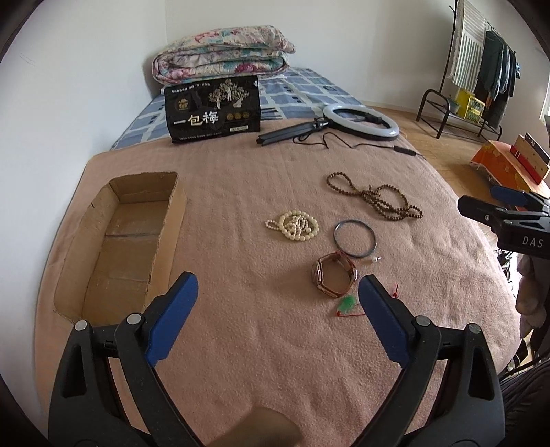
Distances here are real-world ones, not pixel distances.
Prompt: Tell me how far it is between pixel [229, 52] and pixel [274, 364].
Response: 118.3 cm

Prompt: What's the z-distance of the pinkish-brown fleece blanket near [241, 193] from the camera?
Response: 36.6 cm

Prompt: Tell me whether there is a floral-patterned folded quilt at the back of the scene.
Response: Yes, a folded quilt with a floral pattern is at the back.

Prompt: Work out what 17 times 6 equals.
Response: 102

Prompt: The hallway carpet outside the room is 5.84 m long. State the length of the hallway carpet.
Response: 5.84 m

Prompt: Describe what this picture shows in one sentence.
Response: Robot grippers reach over a table covered with a pinkish-brown cloth, on which lie bracelets, a beaded necklace and an open tan box, with a black box, a ring light and folded bedding farther back.

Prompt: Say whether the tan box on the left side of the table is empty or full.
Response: Empty

